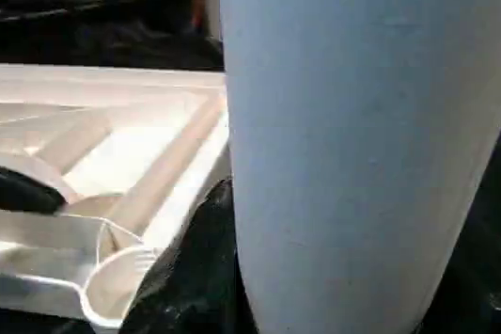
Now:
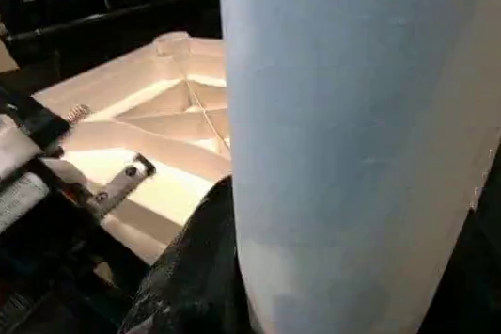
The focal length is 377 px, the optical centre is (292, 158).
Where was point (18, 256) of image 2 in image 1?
out of view
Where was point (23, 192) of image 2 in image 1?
out of view
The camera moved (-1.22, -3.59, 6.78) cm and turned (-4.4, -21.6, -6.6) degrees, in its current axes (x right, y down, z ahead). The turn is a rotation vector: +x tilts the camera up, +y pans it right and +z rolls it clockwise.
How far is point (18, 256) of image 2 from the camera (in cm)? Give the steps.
Match in image 1: out of view, so can't triangulate
Depth ≈ 18.7 cm
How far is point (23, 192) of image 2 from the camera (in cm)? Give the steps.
Match in image 1: out of view, so can't triangulate
Depth ≈ 17.7 cm
